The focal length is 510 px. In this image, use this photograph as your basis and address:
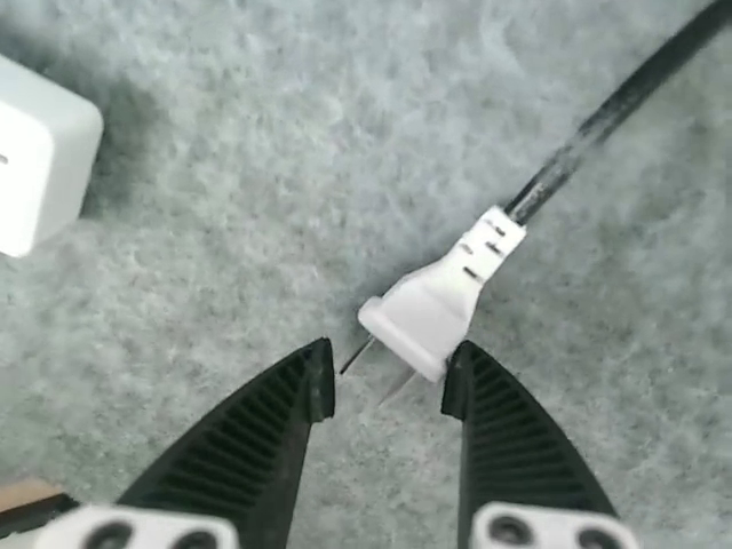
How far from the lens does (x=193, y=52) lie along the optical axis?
103 mm

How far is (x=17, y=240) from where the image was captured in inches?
3.89

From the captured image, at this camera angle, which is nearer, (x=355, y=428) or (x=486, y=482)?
(x=486, y=482)

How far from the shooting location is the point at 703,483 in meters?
0.152

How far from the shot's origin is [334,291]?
12.5cm

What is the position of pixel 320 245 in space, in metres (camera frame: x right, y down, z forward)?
(-0.013, -0.007, 0.120)

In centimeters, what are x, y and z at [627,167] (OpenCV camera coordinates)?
(5.4, -2.3, 11.2)

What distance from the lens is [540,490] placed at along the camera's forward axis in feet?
0.273

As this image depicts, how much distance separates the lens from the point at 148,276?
0.405ft

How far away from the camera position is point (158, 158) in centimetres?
11.2

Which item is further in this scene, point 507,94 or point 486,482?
point 507,94

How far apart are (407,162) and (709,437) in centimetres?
11.6

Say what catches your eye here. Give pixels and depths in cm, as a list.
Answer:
- white outlet block (29, 150): 9.1 cm
- white two-prong plug (429, 316): 11.4 cm

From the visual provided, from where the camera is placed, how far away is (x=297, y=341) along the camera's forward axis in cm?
13.1

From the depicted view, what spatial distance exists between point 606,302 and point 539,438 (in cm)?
4.8

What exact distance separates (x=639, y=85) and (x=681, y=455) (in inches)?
4.12

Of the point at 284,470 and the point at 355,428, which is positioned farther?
the point at 355,428
